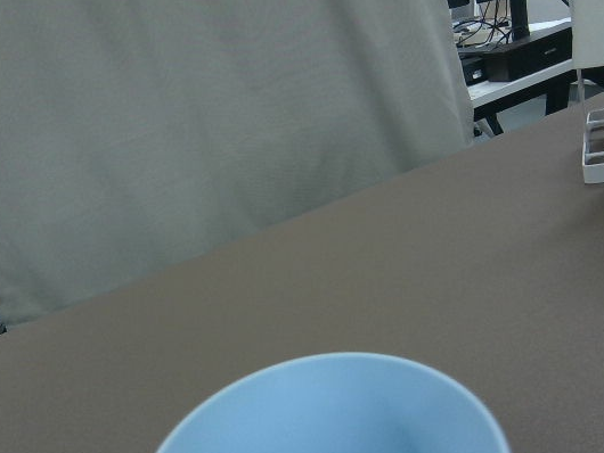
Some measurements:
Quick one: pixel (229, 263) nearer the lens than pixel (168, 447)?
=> No.
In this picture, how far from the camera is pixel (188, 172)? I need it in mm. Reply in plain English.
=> In this image, the depth of pixel (188, 172) is roughly 1039 mm.
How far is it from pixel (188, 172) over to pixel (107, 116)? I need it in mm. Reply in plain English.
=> The actual distance between pixel (188, 172) and pixel (107, 116) is close to 178 mm.
